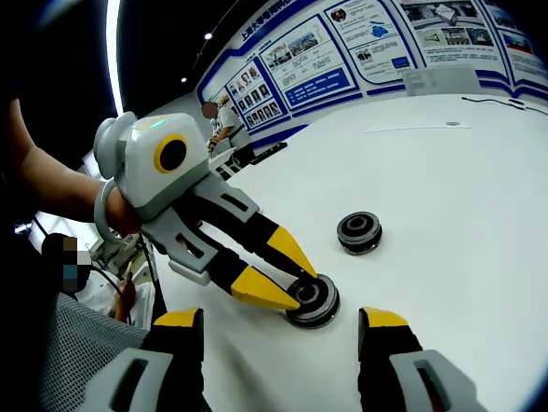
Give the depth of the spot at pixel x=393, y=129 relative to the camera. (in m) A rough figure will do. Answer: The camera is 0.39 m from the spot at pixel x=393, y=129.
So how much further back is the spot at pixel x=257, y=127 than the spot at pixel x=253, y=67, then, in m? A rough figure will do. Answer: The gap is 0.87 m.
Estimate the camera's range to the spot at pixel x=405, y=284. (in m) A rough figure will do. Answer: About 0.11 m.
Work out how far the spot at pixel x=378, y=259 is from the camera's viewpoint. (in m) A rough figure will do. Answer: The spot at pixel x=378, y=259 sits about 0.15 m away.
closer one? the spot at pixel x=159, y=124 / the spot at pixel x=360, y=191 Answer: It's the spot at pixel x=159, y=124.
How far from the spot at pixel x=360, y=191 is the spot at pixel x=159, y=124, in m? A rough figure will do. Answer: My estimate is 0.24 m.
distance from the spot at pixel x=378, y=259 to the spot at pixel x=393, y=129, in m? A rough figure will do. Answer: Best guess: 0.40 m.
